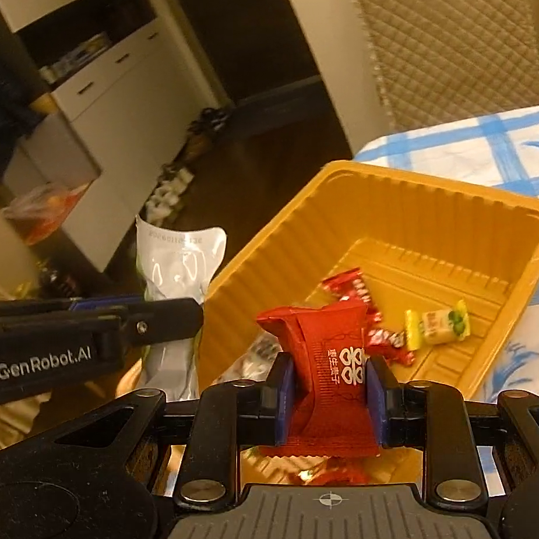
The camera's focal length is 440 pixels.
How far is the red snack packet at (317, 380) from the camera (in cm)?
14.8
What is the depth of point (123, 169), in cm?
207.4
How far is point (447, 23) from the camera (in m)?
0.909
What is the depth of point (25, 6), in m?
1.415
